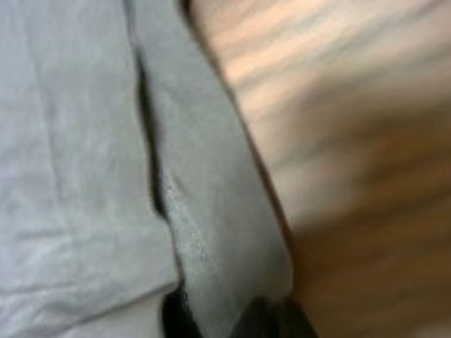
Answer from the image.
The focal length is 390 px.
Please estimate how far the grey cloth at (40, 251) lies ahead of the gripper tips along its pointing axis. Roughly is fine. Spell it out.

Three centimetres

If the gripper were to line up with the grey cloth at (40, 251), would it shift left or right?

Left

